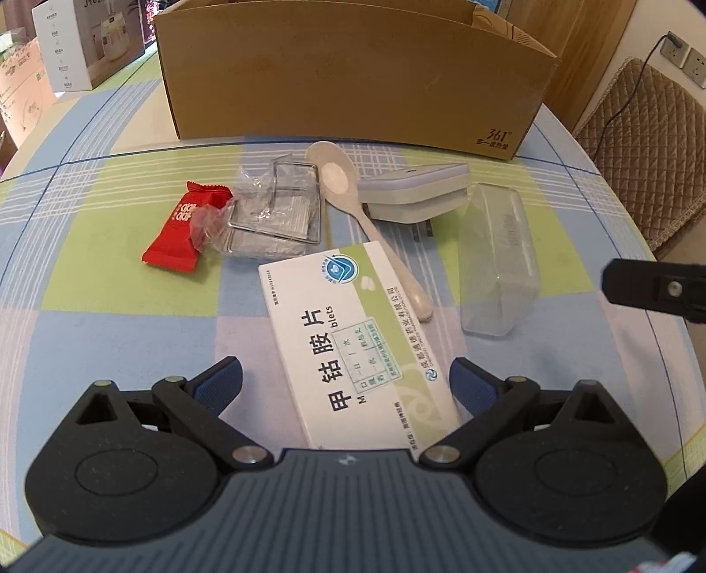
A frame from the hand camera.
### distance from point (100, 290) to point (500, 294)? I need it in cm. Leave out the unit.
24.7

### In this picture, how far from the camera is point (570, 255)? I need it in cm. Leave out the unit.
24.3

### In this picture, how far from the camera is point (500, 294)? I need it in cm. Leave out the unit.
15.8

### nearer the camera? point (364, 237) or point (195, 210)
point (195, 210)

